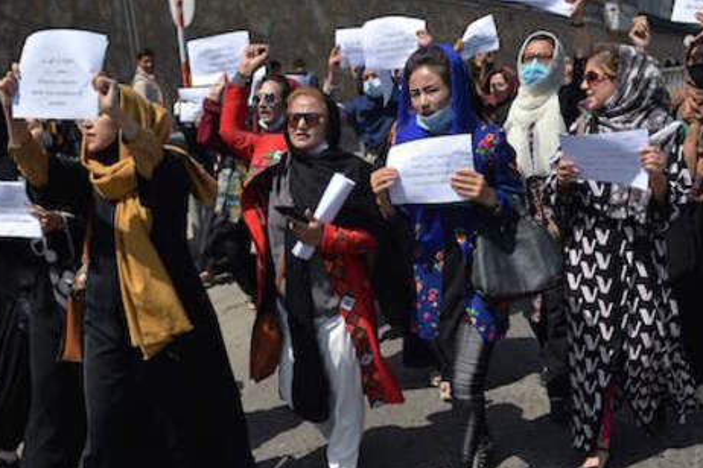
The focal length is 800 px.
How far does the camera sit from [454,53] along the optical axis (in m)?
3.15

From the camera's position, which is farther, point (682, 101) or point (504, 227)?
point (682, 101)

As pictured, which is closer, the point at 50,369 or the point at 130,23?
the point at 50,369

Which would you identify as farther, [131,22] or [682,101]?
[131,22]

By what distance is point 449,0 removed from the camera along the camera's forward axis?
20280 mm

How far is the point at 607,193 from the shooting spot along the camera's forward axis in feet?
10.8

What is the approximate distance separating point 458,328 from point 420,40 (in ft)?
6.23

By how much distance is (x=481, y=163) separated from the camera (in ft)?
10.0

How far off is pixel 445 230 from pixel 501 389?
160 centimetres

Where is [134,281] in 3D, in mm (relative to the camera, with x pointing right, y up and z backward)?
(-794, -177, -2982)

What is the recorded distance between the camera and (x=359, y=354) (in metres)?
3.37

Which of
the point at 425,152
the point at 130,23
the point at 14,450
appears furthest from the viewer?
the point at 130,23

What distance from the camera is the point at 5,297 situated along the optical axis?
363cm

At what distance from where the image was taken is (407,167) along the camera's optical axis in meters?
2.98

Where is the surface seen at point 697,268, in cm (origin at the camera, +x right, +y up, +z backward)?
(185, -18, -422)

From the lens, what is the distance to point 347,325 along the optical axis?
3.34 meters

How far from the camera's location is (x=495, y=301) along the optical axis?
308cm

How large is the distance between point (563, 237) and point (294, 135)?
4.12 feet

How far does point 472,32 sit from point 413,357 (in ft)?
6.62

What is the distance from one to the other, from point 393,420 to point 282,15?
36.0ft

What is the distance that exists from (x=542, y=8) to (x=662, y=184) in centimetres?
151

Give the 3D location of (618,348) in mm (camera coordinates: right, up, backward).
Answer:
(1138, -489, -3372)

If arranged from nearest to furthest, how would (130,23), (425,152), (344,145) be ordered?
(425,152), (344,145), (130,23)
